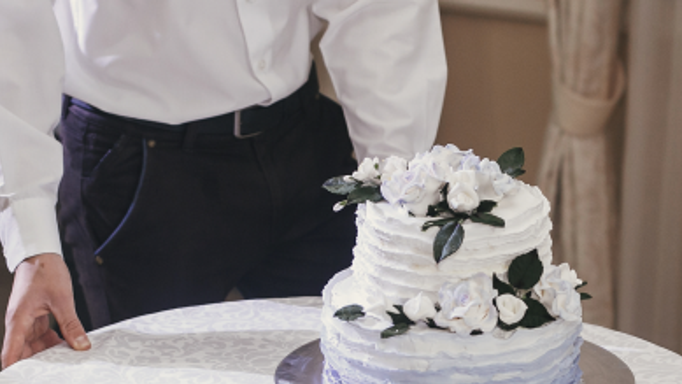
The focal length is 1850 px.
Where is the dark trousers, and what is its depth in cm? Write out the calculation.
Pixel: (198, 209)
Edge pixels: (62, 227), (353, 213)
Size in the image = √((353 − 62)² + (227 − 213)²) = 291 px
Real size ≈ 40.1 cm
Depth = focal length × real size ÷ size in the image = 1850 × 40.1 ÷ 291 = 254.9 cm
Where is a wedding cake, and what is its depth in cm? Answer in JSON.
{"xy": [451, 297], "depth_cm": 175.9}
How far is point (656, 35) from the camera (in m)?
3.443
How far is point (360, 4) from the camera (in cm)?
249.4
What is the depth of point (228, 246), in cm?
255.6
